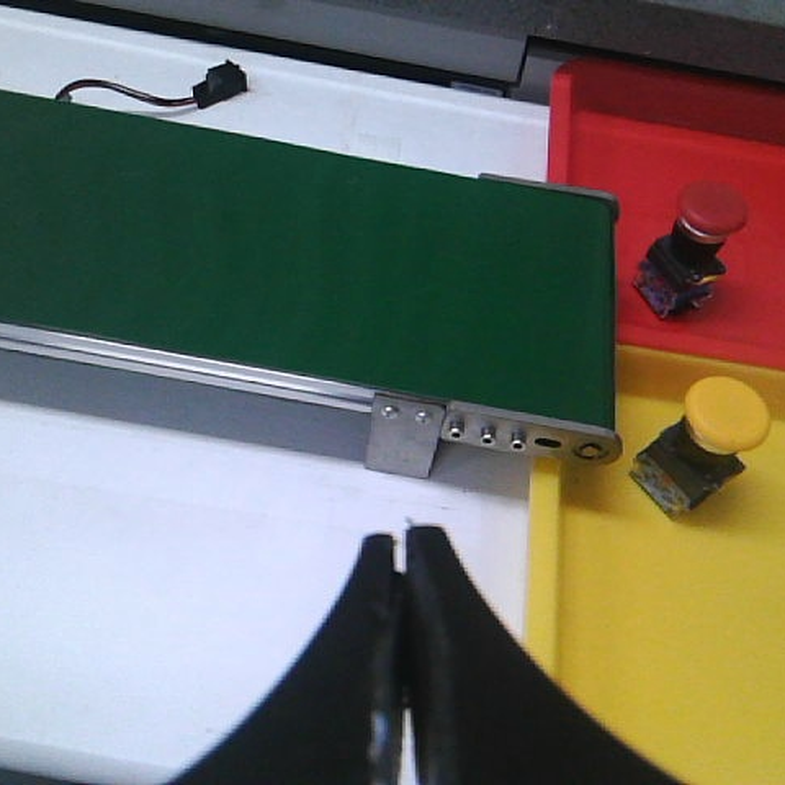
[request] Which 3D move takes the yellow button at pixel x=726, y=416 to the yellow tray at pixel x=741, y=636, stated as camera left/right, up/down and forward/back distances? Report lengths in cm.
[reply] 1.5 centimetres right / 10.4 centimetres down / 2.1 centimetres forward
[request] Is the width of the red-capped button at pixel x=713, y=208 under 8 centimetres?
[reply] yep
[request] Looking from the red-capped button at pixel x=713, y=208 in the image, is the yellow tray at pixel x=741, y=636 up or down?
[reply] down
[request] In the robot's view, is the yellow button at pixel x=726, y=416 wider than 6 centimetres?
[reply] nope
